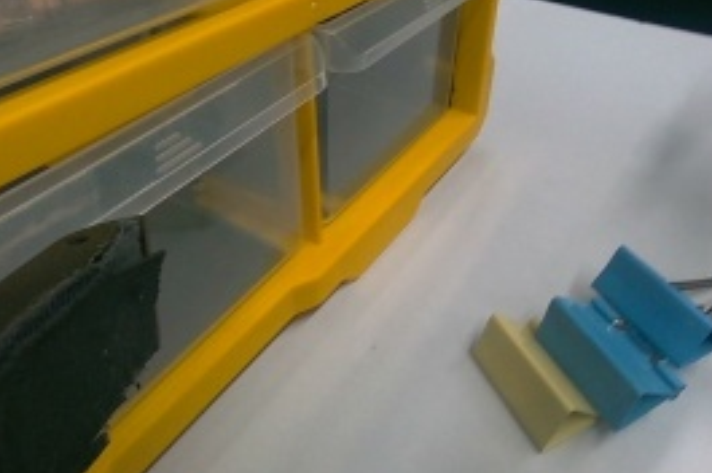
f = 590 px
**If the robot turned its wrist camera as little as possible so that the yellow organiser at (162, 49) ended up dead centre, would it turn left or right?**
Left

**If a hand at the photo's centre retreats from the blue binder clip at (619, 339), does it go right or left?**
Left

